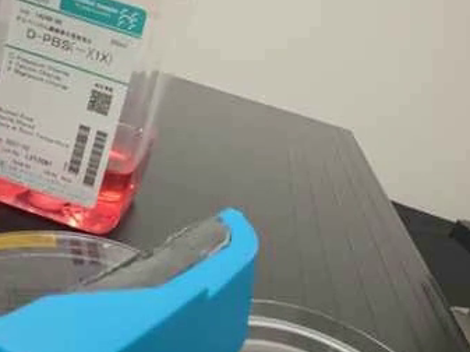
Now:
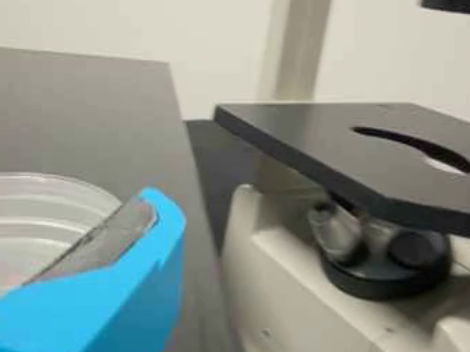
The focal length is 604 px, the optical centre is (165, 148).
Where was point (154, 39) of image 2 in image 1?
[314, 93]
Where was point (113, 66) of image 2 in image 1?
[302, 129]
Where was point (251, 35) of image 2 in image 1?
[419, 111]
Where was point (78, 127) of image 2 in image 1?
[301, 209]
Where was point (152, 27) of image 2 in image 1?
[316, 81]
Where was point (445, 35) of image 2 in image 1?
out of view
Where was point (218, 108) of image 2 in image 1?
[462, 227]
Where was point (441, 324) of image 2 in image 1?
out of view
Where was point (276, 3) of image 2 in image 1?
out of view
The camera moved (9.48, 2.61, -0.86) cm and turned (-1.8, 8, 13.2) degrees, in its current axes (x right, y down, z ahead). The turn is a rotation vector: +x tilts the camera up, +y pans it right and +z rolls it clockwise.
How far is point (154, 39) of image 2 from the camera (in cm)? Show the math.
Same point in image 1: (314, 93)
Lens distortion: small
With the camera's turn undone = (314, 93) rotated by (1.8, -8, -13.2) degrees = (210, 53)
Shift in x = 210 − 154 = 56 px
Pixels from centre = 210 − 165 = 45 px
Depth = (focal length × move right − pixels from centre × move ahead) ÷ shift = (604 × 9.48 − 45 × (-0.86)) ÷ 56 = (5725.92 − (-38.7)) ÷ 56 = 5764.62 ÷ 56 = 102.9 cm
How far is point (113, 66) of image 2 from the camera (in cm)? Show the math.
Same point in image 1: (302, 129)
Lens distortion: small
With the camera's turn undone = (302, 129) rotated by (1.8, -8, -13.2) degrees = (207, 90)
Shift in x = 207 − 113 = 94 px
Pixels from centre = 207 − 165 = 42 px
Depth = (focal length × move right − pixels from centre × move ahead) ÷ shift = (604 × 9.48 − 42 × (-0.86)) ÷ 94 = (5725.92 − (-36.12)) ÷ 94 = 5762.04 ÷ 94 = 61.3 cm
